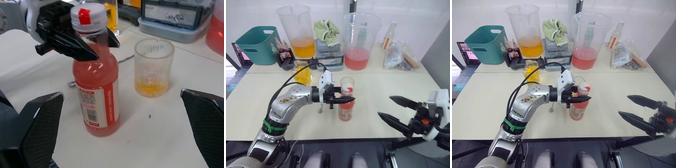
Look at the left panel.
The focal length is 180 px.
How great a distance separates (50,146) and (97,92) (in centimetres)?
14.7

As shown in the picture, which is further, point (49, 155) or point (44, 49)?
point (44, 49)

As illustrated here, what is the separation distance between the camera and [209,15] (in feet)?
1.60

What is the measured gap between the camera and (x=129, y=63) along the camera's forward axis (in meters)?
0.43

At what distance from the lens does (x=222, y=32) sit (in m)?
0.39

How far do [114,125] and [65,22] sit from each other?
0.17 meters

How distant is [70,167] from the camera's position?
9.86 inches

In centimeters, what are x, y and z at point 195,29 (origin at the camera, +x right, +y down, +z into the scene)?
(21.5, -14.1, 45.7)

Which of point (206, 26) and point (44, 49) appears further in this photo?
point (206, 26)

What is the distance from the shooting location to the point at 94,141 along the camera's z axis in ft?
0.92

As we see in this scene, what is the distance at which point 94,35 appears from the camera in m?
0.19

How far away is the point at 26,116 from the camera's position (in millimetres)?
67

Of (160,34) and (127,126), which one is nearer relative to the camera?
(127,126)

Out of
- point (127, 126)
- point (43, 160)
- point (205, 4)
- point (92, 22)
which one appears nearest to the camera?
point (43, 160)

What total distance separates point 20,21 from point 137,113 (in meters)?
0.24

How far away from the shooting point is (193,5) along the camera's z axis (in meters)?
0.42

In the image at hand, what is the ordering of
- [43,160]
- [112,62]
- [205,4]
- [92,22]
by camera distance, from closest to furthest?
[43,160], [92,22], [112,62], [205,4]

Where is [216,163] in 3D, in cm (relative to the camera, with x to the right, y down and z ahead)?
(4.4, 3.4, 7.4)

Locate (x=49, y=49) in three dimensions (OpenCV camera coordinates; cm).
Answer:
(-7.9, -4.4, 22.0)

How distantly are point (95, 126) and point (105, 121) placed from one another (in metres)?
0.02

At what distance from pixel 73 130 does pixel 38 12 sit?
0.19 m

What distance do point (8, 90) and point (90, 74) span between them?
0.27m

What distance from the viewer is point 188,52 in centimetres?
44.3
